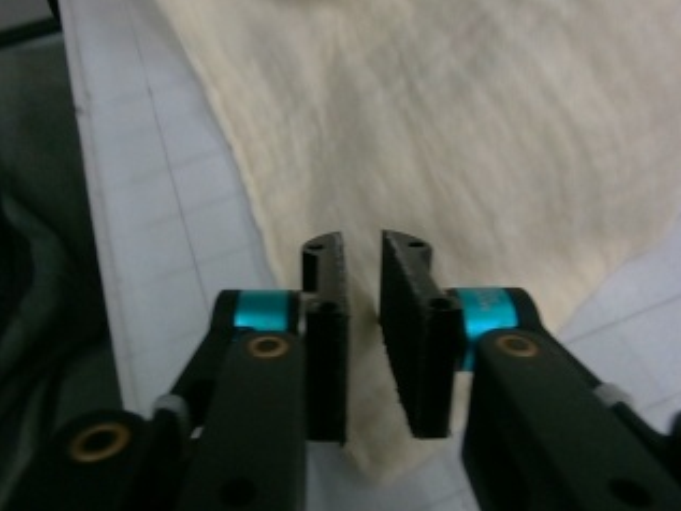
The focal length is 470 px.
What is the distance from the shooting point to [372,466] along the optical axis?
105 mm

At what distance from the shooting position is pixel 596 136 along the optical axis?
5.76 inches

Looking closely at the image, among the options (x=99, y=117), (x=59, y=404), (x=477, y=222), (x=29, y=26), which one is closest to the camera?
(x=477, y=222)

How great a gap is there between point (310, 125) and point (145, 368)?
0.300 ft

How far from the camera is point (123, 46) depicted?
0.599 ft

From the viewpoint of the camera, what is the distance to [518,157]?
14.2 centimetres

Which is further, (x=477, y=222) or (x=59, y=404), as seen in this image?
(x=59, y=404)

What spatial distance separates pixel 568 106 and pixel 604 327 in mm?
72

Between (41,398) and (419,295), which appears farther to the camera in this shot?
(41,398)

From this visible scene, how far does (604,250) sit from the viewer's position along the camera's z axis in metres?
0.13

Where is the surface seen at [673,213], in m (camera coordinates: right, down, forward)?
(0.093, -0.012, 0.135)

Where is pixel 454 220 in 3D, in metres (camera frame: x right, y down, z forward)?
(0.032, -0.010, 0.133)

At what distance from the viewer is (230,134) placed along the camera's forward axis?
0.513ft

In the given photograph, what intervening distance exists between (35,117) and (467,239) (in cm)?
26.5

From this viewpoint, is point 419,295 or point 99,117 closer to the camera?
point 419,295

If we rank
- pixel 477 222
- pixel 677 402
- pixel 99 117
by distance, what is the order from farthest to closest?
pixel 99 117 > pixel 477 222 > pixel 677 402

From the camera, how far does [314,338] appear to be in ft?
0.24

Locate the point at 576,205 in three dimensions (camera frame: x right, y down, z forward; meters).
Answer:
(0.067, -0.014, 0.136)

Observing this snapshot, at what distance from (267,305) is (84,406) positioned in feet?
0.59

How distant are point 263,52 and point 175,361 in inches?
4.72

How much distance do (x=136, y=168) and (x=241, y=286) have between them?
59 mm

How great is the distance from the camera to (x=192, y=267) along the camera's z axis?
13.2 centimetres

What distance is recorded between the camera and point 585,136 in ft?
0.48
